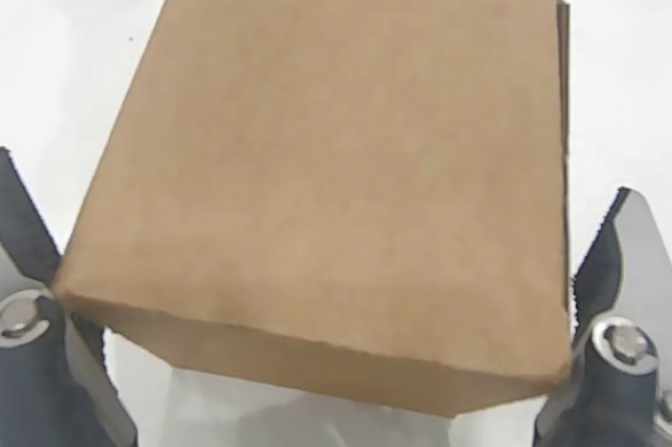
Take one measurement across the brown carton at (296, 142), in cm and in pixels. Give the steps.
Real span ≈ 7.8 cm
Edges: (120, 110), (564, 192)
Span in the image = √((564 − 120)² + (192 − 110)²) = 452 px
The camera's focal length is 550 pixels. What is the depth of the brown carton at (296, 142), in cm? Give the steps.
Distance = focal length × real span / span in the image = 550 × 7.8 / 452 = 9.5 cm
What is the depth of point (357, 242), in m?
0.085
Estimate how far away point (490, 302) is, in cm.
8.3
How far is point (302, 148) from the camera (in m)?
0.093
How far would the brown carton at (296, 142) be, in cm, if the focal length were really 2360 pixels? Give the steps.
Distance = focal length × real span / span in the image = 2360 × 7.8 / 452 = 40.7 cm
